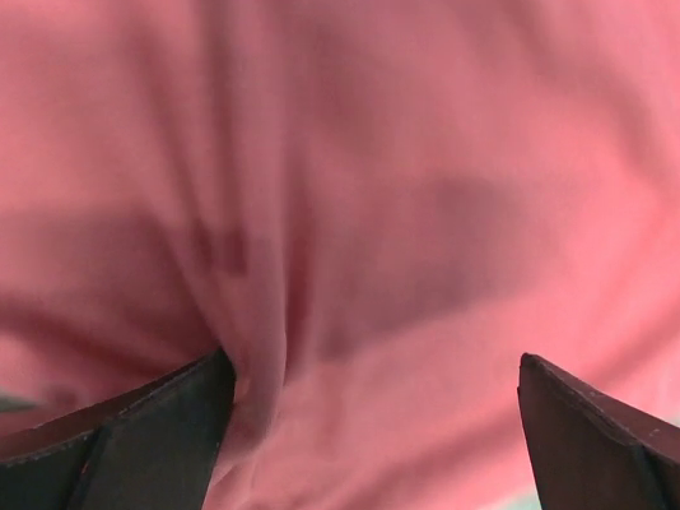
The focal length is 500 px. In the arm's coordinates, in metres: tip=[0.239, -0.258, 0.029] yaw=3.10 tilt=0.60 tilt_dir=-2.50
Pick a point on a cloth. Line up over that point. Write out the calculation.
Cloth: pixel (382, 194)
Spot straight below the gripper: (345, 327)
Offset right in the picture ≈ 0.013 m
Offset up in the picture ≈ 0.045 m
Picture right, in the arm's axes = (cos(yaw), sin(yaw)) = (cos(3.10), sin(3.10)) = (-0.999, 0.042)
Picture up, in the arm's axes = (-sin(yaw), cos(yaw)) = (-0.042, -0.999)
Move = offset right × picture right + offset up × picture up = 0.013 × (-0.999, 0.042) + 0.045 × (-0.042, -0.999) = (-0.015, -0.044) m
Goal = tip + move = (0.239, -0.258) + (-0.015, -0.044) = (0.224, -0.302) m
Length of the move = √((-0.015)² + (-0.044)²) = 0.046 m
Lined up already (within 0.02 m)? 0.046 ≥ 0.02, so no
